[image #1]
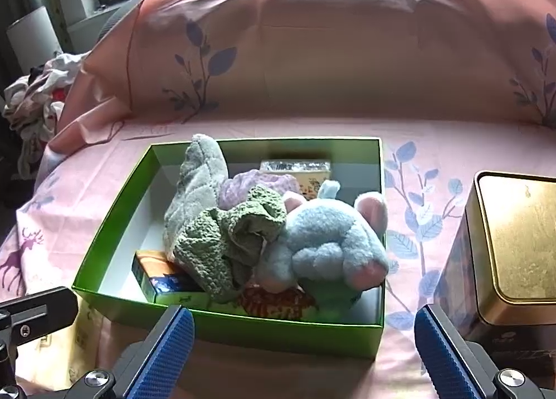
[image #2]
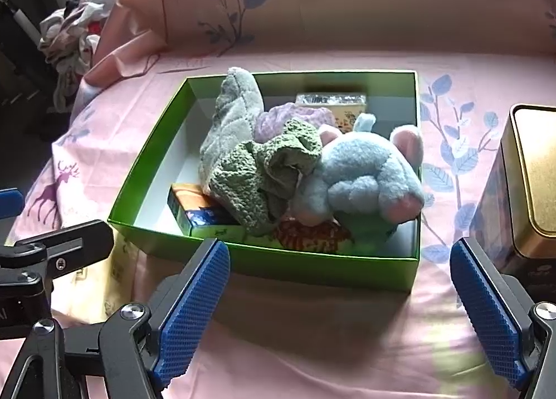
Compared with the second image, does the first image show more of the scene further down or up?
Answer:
up
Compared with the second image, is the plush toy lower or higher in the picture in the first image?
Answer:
lower
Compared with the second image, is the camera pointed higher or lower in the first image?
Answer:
higher
